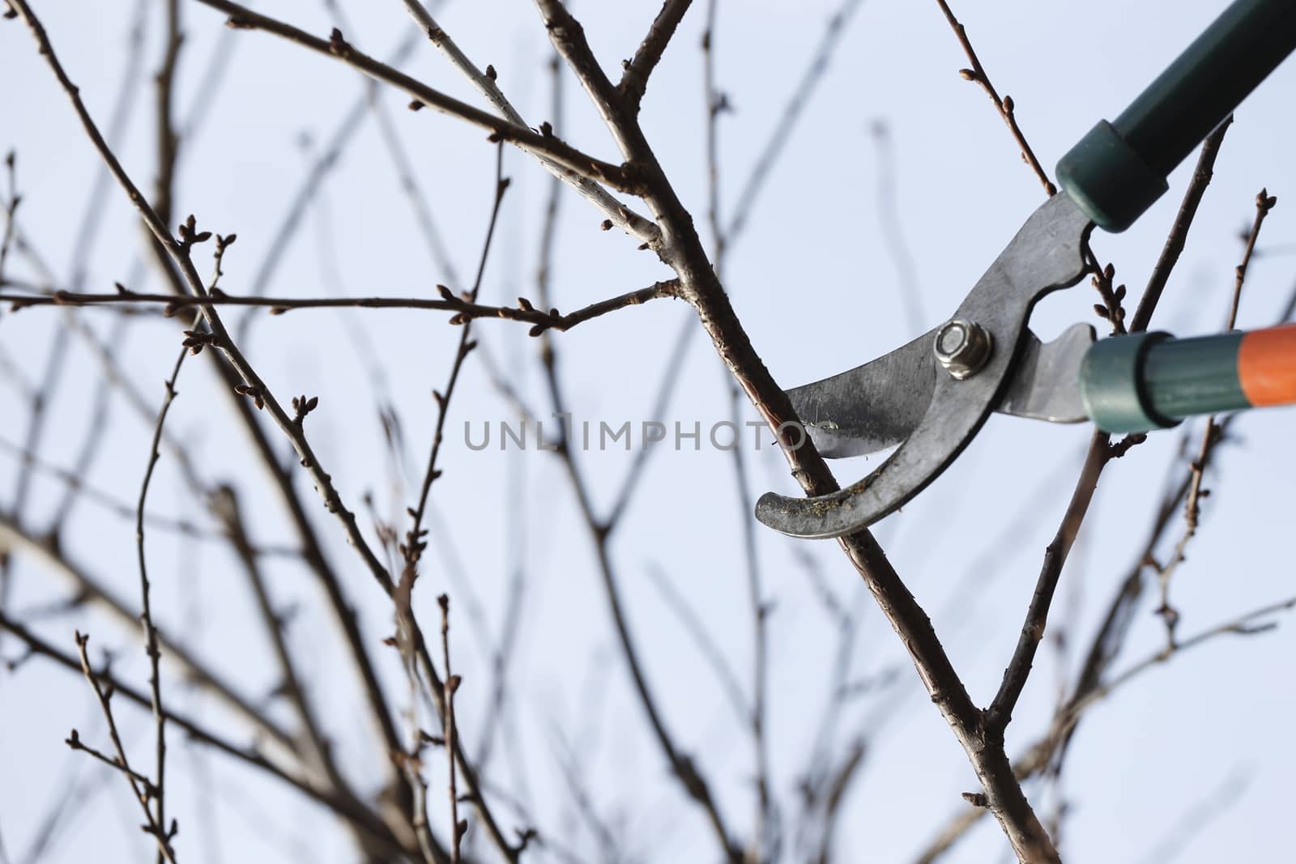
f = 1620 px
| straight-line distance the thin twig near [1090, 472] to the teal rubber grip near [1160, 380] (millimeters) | 75 |
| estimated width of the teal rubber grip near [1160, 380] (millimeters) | 28 |
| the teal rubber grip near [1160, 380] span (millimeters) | 47 |
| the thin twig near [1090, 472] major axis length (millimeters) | 215 |
